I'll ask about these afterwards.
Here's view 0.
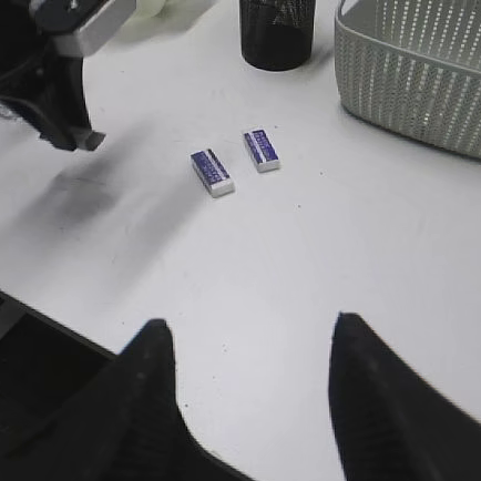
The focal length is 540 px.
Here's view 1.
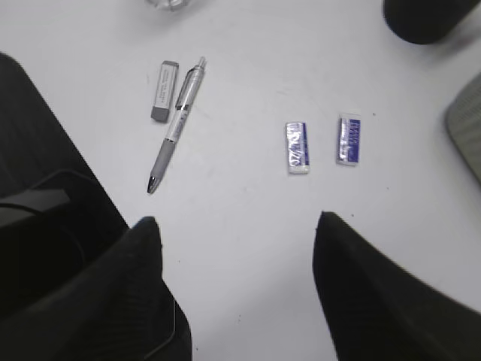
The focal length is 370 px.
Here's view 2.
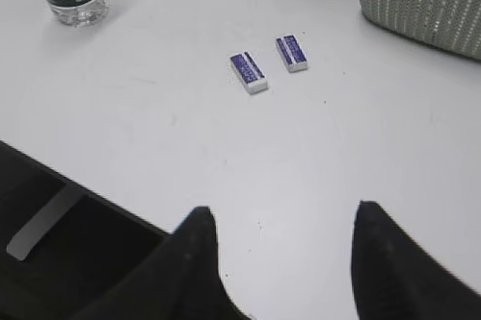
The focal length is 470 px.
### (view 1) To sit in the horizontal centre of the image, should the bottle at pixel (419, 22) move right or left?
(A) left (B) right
(A) left

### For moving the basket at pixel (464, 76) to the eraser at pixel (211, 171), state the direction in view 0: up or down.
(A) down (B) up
(A) down

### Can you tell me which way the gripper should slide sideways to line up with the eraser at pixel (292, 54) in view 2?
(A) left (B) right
(B) right

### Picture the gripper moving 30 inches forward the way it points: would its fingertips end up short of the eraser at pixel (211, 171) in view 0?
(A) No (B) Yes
(A) No

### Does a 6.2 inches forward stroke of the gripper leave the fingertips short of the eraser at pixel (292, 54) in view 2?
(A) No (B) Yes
(B) Yes

